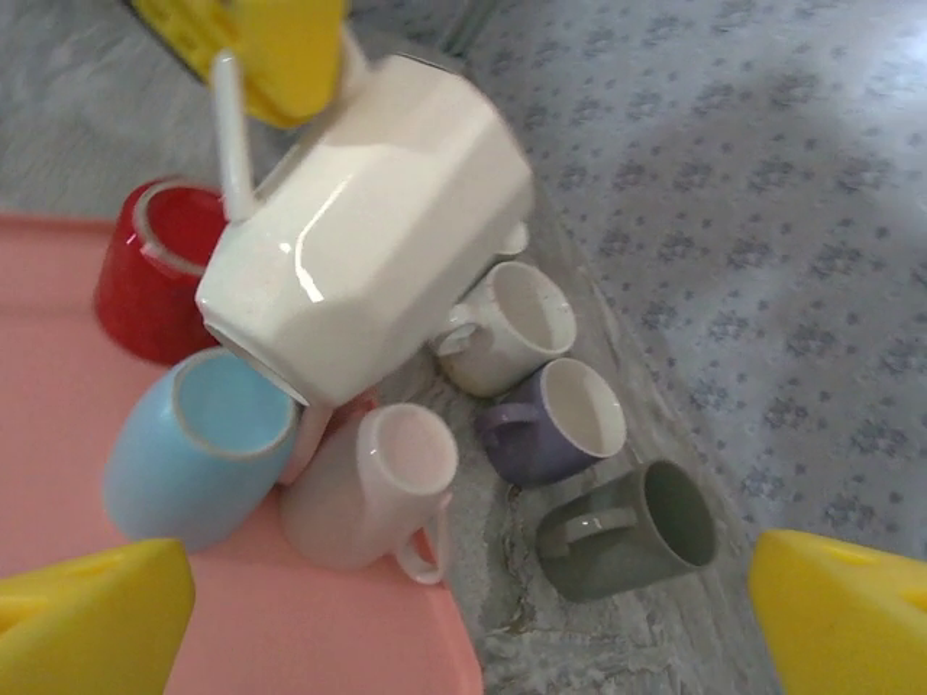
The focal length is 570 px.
1. Bucketing x into two bins where bin 0 is the right half, which does the part of the pink tray at (281, 626) fall in, column 1 or column 0?
column 1
2. If this image were mirrored top-to-bottom, would the pale pink mug at (374, 484) then be to the left or right of the red mug at (171, 220)?
right
3. Picture a shutter sliding up over the image from the bottom. Which gets covered first: the pale pink mug at (374, 484) or the red mug at (171, 220)?
the pale pink mug
4. Someone who gets it wrong says the pale pink mug at (374, 484) is on which side of the gripper in the camera view, right or left?
right
